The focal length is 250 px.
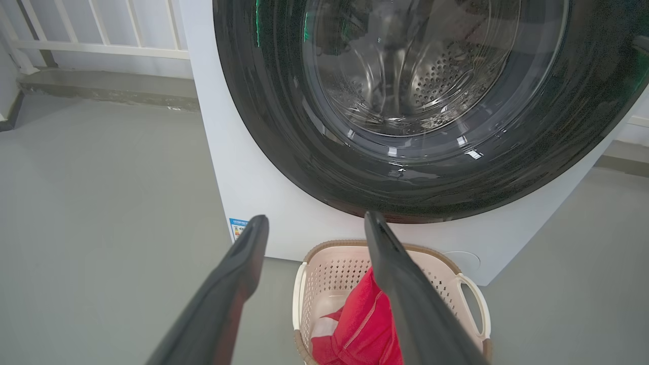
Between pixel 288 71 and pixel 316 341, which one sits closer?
pixel 288 71

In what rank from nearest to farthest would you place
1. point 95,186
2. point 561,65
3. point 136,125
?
point 561,65 < point 95,186 < point 136,125

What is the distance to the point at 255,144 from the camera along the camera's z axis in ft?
1.188

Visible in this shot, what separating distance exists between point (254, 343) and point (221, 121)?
370 millimetres

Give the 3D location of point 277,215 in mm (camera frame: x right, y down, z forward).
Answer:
(-83, 70, 453)

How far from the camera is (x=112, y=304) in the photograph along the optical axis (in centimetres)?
44.5

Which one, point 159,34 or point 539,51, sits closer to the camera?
point 539,51

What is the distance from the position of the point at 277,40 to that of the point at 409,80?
0.169 m

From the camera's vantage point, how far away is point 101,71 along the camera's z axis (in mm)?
1010

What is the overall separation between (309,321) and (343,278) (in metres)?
0.106

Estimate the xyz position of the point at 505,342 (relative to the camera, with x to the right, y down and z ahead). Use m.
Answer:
(0.332, 0.302, 0.433)

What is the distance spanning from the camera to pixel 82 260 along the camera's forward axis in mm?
509

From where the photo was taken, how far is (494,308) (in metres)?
0.484

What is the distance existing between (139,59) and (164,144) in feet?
1.388

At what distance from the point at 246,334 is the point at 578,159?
0.544 metres

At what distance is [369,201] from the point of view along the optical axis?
363mm

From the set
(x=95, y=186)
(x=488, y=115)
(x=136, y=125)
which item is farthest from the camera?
(x=136, y=125)

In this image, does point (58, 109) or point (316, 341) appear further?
point (58, 109)

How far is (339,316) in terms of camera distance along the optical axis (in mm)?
413

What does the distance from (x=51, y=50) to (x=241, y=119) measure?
50.08 inches

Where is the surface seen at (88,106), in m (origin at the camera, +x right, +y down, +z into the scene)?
(-1.011, -0.306, 1.023)

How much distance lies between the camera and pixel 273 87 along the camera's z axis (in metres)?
0.293

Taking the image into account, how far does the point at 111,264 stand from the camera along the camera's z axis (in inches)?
20.03
